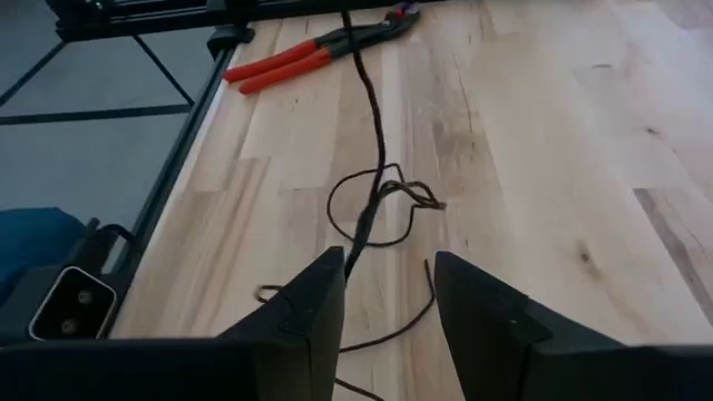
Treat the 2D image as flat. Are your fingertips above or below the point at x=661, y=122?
Below.
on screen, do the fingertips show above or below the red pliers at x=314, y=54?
Below.
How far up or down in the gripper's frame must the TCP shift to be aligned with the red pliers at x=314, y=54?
7.0 cm up.
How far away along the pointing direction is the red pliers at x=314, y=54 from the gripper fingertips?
About 33.8 cm.
